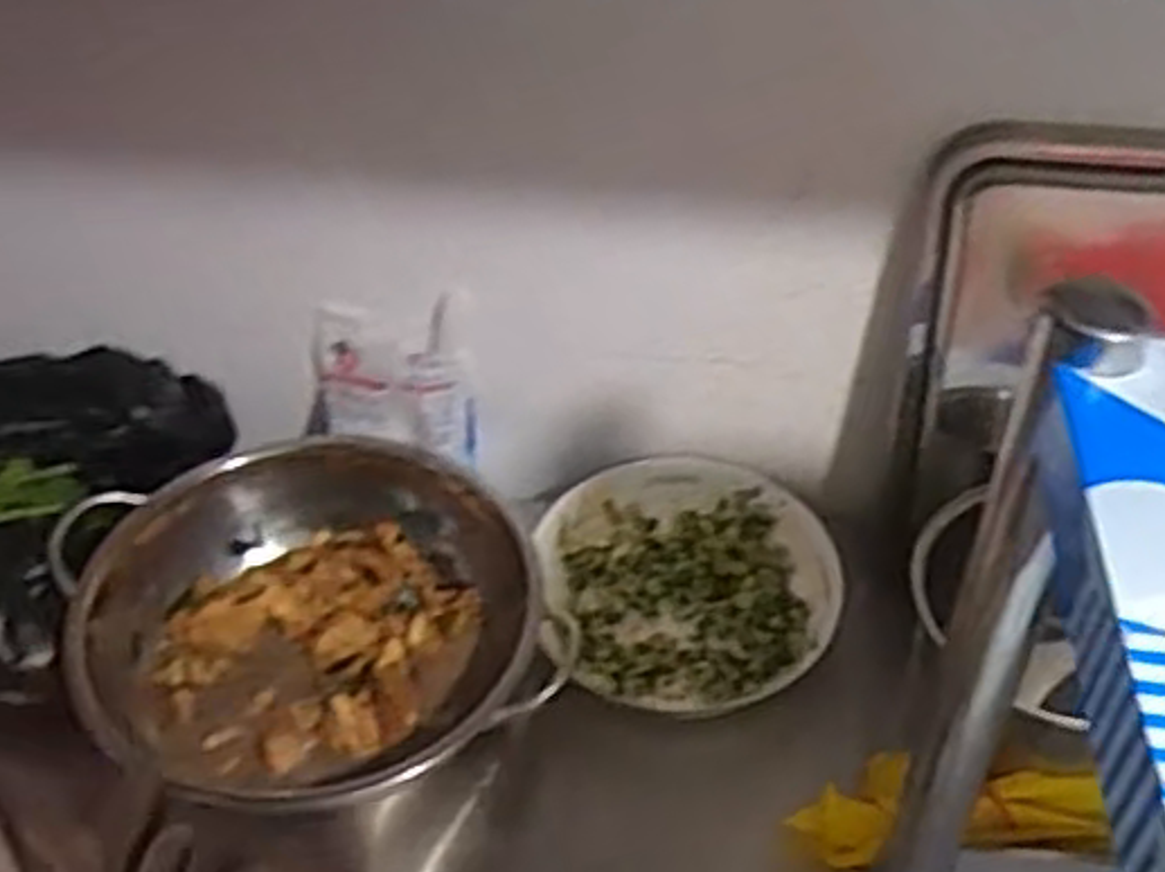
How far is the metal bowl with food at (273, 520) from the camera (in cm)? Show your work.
Edge pixels: (66, 619), (568, 619)
True size ≈ 30.2 cm
Size in pixels = 568 - 66 = 502 px
Focal length ≈ 1360 px
Depth = focal length * true size / size in pixels = 1360 * 30.2 / 502 = 81.8 cm
